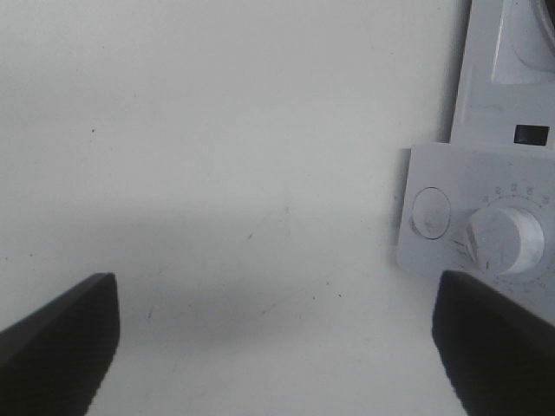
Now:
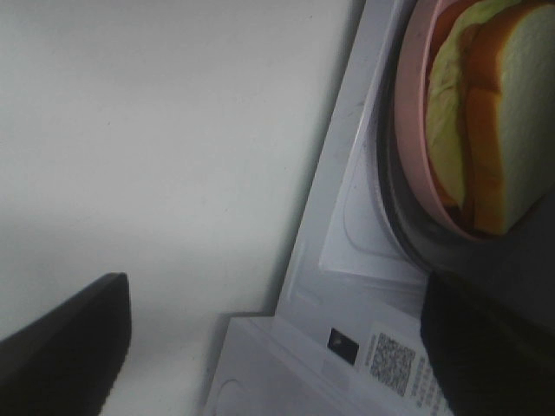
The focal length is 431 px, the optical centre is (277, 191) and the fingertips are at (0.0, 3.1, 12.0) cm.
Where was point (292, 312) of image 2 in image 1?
[469, 130]
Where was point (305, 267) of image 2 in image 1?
[476, 88]
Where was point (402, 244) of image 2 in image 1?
out of view
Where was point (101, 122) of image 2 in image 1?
out of view
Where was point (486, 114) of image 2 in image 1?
out of view
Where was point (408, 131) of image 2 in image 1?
out of view
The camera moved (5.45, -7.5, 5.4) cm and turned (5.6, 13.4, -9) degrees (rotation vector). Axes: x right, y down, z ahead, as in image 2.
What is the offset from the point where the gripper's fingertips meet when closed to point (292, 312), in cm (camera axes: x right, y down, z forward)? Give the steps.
Same point in image 1: (469, 130)
Lens distortion: small
Corrected for the turn = (469, 130) rotated by (-5.6, -13.4, 9) degrees = (361, 196)
Disparity in y = 196 - 312 = -116 px
Pixels from centre = 196 - 191 = 5 px
Depth = (focal length × move down - pixels from centre × move ahead) / disparity = (431 × (-7.5) - 5 × 5.4) / (-116) = (-3232.5 - 27) / (-116) = -3259.5 / (-116) = 28.1 cm
Right of the camera = (x - centre x) × depth / focal length = (292 - 277) × 28.1 / 431 = 1.0 cm
Down from the camera = (y - centre y) × depth / focal length = (312 - 191) × 28.1 / 431 = 7.9 cm
Offset = (right, down, depth) - fingertips = (1.0, 7.9, 28.1) - (0.0, 3.1, 12.0) = (1.0, 4.8, 16.1) cm
Is that point where the fingertips would close? no
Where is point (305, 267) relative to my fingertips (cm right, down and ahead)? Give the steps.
Same point in image 1: (476, 88)
Lens distortion: small
Corrected for the turn = (476, 88) rotated by (-5.6, -13.4, 9) degrees = (371, 160)
Disparity in y = 160 - 267 = -107 px
Pixels from centre = 160 - 191 = -31 px
Depth = (focal length × move down - pixels from centre × move ahead) / disparity = (431 × (-7.5) - (-31) × 5.4) / (-107) = (-3232.5 - (-167.4)) / (-107) = -3065.1 / (-107) = 28.6 cm
Right of the camera = (x - centre x) × depth / focal length = (305 - 277) × 28.6 / 431 = 1.9 cm
Down from the camera = (y - centre y) × depth / focal length = (267 - 191) × 28.6 / 431 = 5.0 cm
Offset = (right, down, depth) - fingertips = (1.9, 5.0, 28.6) - (0.0, 3.1, 12.0) = (1.9, 1.9, 16.6) cm
Is that point where the fingertips would close? no
